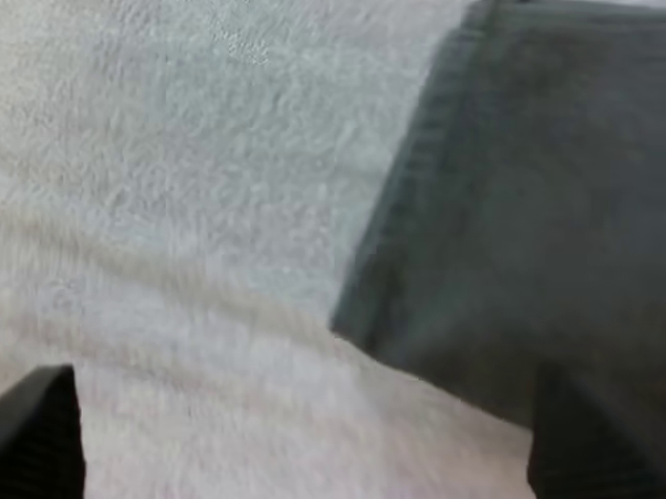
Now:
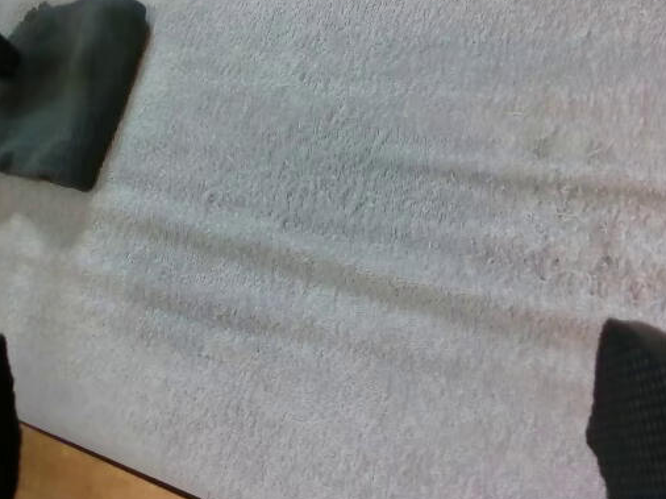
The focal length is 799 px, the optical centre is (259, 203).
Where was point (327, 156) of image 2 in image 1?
[278, 157]
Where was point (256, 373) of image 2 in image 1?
[197, 451]
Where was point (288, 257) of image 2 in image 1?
[233, 296]
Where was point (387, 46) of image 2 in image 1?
[358, 3]
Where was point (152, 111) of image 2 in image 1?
[30, 66]
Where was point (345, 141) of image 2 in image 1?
[303, 138]
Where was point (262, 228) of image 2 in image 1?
[194, 251]
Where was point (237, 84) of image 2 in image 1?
[147, 39]
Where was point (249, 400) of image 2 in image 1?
[190, 488]
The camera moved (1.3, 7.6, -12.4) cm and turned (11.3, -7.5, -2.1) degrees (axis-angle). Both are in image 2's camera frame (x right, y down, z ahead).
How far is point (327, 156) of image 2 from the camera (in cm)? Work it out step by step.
Same point in image 1: (278, 157)
Lens distortion: small
Corrected for the turn = (278, 157) rotated by (-11.3, 7.5, 2.1) degrees = (383, 319)
Parallax in y = 319 - 156 = 163 px
Pixels from centre = 319 - 203 = 116 px
Depth = (focal length * move down - pixels from centre * move ahead) / parallax = (799 * 7.6 - 116 * (-12.4)) / 163 = (6072.4 - (-1438.4)) / 163 = 7510.8 / 163 = 46.1 cm
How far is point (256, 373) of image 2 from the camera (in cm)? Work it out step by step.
Same point in image 1: (197, 451)
Lens distortion: small
Corrected for the turn = (197, 451) rotated by (-11.3, 7.5, 2.1) degrees = (288, 636)
Parallax in y = 636 - 373 = 263 px
Pixels from centre = 636 - 203 = 433 px
Depth = (focal length * move down - pixels from centre * move ahead) / parallax = (799 * 7.6 - 433 * (-12.4)) / 263 = (6072.4 - (-5369.2)) / 263 = 11441.6 / 263 = 43.5 cm
